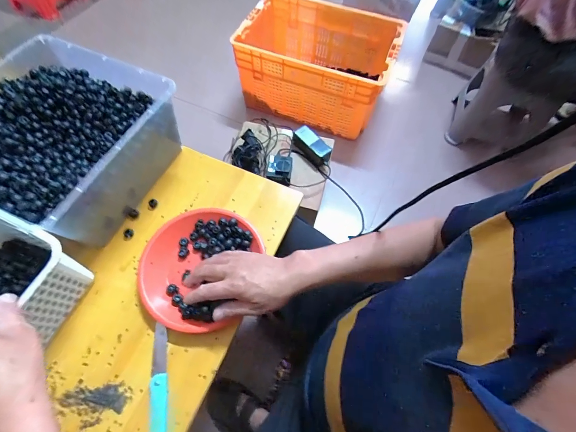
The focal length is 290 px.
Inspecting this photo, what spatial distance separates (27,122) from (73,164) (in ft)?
0.362

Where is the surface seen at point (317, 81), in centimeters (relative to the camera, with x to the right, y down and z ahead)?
(10.7, -49.3, 106.4)

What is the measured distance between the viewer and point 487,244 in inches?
10.42

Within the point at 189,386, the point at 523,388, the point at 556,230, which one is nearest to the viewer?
the point at 523,388

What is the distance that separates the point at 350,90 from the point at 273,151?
0.385 metres

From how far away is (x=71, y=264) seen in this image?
41.4cm

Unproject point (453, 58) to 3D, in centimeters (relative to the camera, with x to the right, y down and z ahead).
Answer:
(86.1, -81.9, 150.6)

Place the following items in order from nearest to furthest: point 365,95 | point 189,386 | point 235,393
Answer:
point 189,386 → point 235,393 → point 365,95

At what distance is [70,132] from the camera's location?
49.5cm

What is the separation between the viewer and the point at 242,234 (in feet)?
1.589

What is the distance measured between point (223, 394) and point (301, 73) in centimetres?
106.3

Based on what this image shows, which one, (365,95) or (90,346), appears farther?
(365,95)

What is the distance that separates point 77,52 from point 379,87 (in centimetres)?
86.6

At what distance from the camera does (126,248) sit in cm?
49.4

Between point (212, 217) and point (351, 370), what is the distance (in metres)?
0.313

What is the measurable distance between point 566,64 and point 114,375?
4.878ft

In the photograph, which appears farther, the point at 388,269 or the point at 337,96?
the point at 337,96

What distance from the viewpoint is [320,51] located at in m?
1.365

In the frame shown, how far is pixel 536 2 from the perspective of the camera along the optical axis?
87.6 cm

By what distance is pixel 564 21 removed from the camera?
2.739ft

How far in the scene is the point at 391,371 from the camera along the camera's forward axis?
0.327 meters

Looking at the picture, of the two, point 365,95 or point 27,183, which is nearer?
point 27,183

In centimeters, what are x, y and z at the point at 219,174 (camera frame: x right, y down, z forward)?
(-13.3, -8.0, 56.0)
